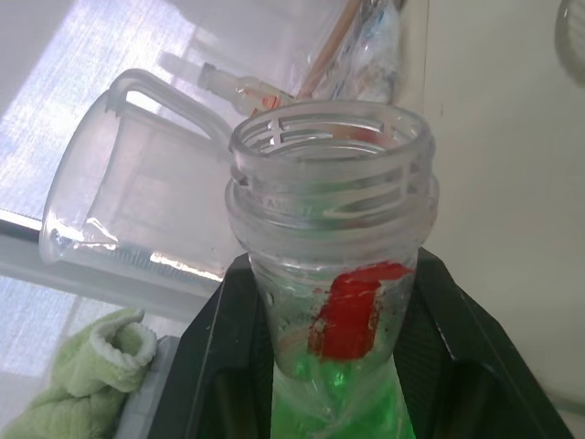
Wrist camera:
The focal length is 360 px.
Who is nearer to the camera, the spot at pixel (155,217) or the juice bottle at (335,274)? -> the juice bottle at (335,274)
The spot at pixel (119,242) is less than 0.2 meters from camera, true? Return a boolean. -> false
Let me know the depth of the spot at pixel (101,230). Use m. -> 0.319 meters
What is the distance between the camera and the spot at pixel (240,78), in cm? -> 54.6 centimeters
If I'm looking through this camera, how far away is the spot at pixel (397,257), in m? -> 0.063 meters
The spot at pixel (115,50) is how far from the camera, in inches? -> 28.7 inches
